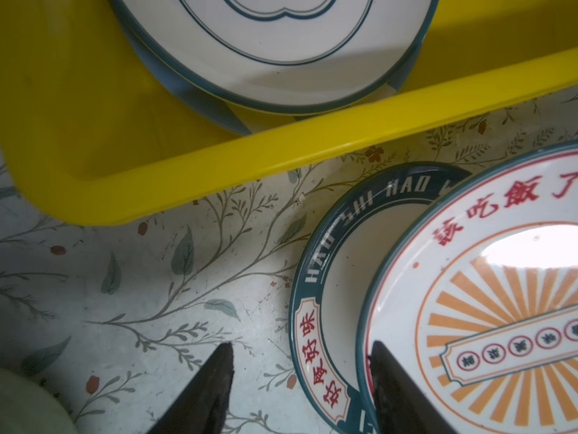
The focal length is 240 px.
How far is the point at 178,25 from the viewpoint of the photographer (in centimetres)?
13.0

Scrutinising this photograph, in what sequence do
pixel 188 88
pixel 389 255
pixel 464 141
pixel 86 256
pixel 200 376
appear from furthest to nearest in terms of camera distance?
pixel 464 141 > pixel 86 256 > pixel 188 88 > pixel 389 255 > pixel 200 376

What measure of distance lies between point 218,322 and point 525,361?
0.191 meters

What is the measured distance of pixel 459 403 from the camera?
142 mm

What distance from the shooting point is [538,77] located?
0.302ft

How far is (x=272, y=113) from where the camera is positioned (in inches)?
5.13

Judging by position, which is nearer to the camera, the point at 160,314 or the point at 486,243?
the point at 486,243

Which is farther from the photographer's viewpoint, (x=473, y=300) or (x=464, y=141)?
(x=464, y=141)

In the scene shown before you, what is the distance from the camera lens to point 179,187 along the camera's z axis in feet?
0.246

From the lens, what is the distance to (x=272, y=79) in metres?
0.139

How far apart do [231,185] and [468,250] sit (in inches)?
4.83

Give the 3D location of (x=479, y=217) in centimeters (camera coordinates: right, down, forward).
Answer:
(9.3, 0.0, 11.4)

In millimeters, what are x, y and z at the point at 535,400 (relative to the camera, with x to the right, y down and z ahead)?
(145, 100, 136)

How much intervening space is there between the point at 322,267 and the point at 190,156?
0.120m

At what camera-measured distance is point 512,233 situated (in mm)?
118

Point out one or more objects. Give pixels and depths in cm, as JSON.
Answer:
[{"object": "yellow plastic bin", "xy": [290, 150], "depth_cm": 7.9}]

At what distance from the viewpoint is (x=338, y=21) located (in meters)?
0.152

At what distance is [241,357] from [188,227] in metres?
0.096
